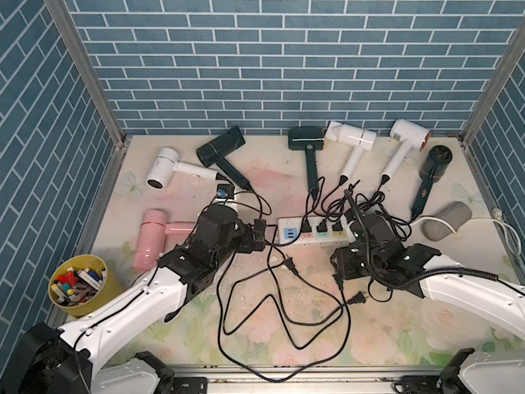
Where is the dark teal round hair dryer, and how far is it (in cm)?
(433, 169), 107.3 cm
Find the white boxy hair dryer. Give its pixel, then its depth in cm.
(351, 162), 112.9 cm
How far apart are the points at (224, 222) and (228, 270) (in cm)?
33.9
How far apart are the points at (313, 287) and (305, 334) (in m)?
0.11
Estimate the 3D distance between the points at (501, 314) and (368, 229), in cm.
23.5
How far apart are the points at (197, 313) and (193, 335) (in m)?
0.05
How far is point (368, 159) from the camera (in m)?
1.17
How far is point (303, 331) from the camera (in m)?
0.84
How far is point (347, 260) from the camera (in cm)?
77.5
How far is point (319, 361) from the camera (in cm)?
79.8
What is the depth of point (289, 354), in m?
0.81
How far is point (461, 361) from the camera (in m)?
0.67
